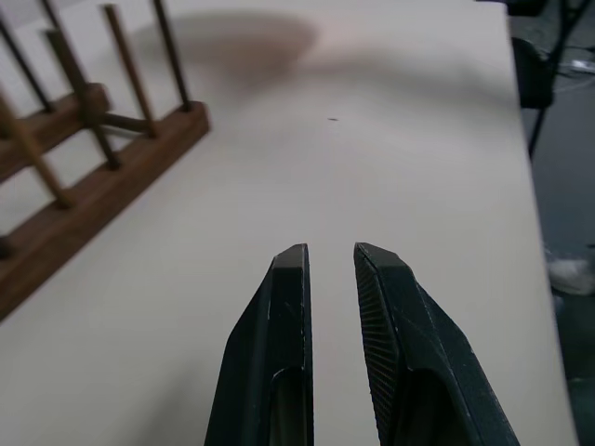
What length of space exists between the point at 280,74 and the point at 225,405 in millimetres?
341

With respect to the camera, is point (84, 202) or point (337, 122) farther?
point (337, 122)

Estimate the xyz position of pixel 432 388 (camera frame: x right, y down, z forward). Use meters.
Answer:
(0.022, 0.027, 0.060)

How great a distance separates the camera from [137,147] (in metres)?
0.25

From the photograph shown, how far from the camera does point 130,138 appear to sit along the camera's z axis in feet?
0.92

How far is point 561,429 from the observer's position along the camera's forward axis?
13.9cm

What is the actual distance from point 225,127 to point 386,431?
0.876 feet

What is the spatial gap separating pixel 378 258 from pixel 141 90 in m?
0.22

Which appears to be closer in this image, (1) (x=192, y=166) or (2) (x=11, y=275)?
(2) (x=11, y=275)

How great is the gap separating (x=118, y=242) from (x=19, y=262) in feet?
0.16

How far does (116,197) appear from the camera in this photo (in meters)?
0.22

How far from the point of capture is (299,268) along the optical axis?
7.7 cm

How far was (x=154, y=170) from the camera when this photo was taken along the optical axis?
0.24 metres

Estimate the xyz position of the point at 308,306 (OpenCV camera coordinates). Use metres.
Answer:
(0.002, 0.016, 0.074)

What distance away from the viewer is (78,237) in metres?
0.20

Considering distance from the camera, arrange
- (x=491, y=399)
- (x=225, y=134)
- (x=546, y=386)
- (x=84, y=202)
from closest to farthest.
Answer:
1. (x=491, y=399)
2. (x=546, y=386)
3. (x=84, y=202)
4. (x=225, y=134)

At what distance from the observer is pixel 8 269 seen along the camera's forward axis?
0.574 ft

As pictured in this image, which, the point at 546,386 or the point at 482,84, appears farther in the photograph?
the point at 482,84

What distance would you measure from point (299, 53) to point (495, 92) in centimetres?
19.5

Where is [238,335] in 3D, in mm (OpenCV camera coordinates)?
(-11, 21, 69)

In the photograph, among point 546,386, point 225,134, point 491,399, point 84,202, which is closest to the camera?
point 491,399

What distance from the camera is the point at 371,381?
78mm

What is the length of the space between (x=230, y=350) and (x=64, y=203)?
0.18 m
